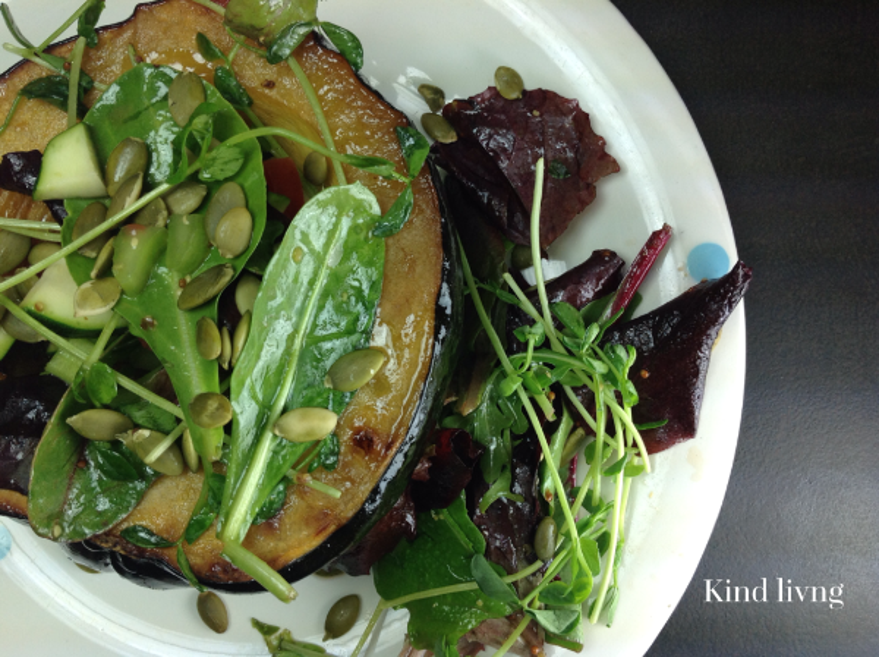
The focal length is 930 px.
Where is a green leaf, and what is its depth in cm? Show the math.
Location: (164, 288)
Opposite edges: (158, 68), (199, 452)
Apparent size = √((199 - 158)² + (452 - 68)²) = 386 px
Real size ≈ 7.5 cm
Distance = focal length · real size / apparent size = 930 · 7.5 / 386 = 18.1 cm
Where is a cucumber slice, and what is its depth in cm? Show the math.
Location: (60, 304)
Opposite edges: (37, 282), (94, 332)
Apparent size = √((94 - 37)² + (332 - 282)²) = 76 px
Real size ≈ 1.6 cm
Distance = focal length · real size / apparent size = 930 · 1.6 / 76 = 19.6 cm
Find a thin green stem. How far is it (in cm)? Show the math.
Location: (318, 115)
Opposite edges: (292, 56), (346, 184)
Apparent size = √((346 - 292)² + (184 - 56)²) = 139 px
Real size ≈ 2.7 cm
Distance = focal length · real size / apparent size = 930 · 2.7 / 139 = 18.1 cm
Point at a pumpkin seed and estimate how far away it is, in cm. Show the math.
Location: (100, 424)
Opposite edges: (68, 423), (134, 426)
Apparent size = √((134 - 68)² + (426 - 423)²) = 66 px
Real size ≈ 1.3 cm
Distance = focal length · real size / apparent size = 930 · 1.3 / 66 = 18.3 cm
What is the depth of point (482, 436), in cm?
21.1
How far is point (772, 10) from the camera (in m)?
0.266
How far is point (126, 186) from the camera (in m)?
0.178
